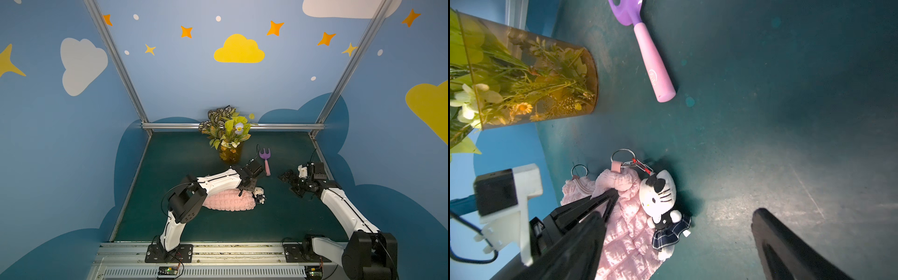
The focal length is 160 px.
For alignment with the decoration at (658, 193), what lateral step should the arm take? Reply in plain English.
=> The sideways correction needed to align the end effector with the decoration at (658, 193) is 0.9 inches left.
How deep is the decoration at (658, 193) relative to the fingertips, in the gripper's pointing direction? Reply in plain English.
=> The axial distance from the jaws to the decoration at (658, 193) is 3.5 inches.
